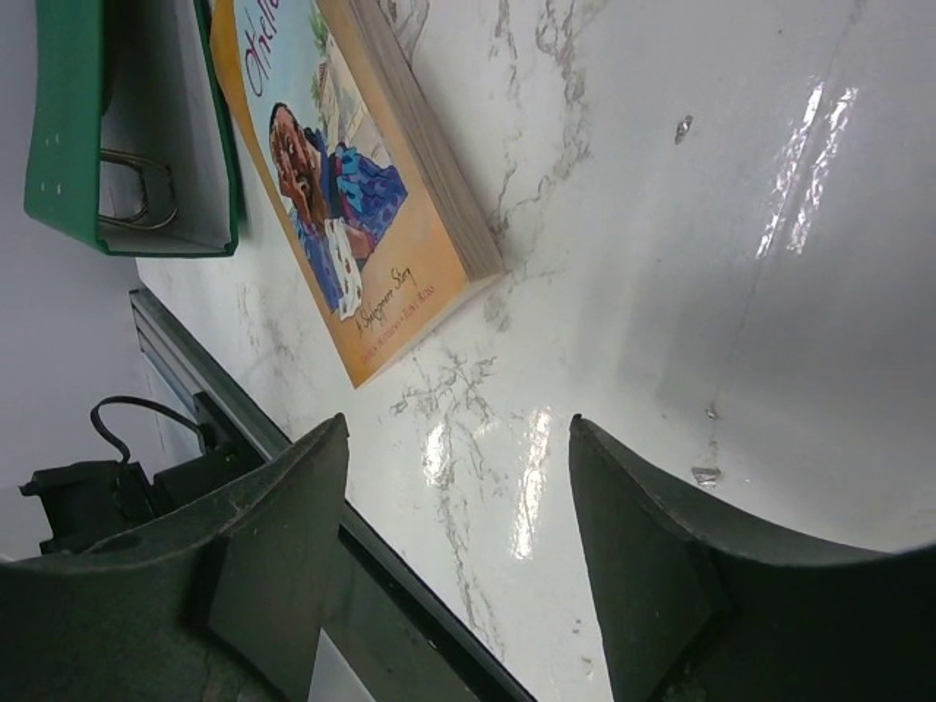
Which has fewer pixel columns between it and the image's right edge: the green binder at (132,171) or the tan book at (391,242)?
The tan book

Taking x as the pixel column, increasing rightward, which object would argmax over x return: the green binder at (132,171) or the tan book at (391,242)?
The tan book

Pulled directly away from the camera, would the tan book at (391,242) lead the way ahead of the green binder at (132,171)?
No

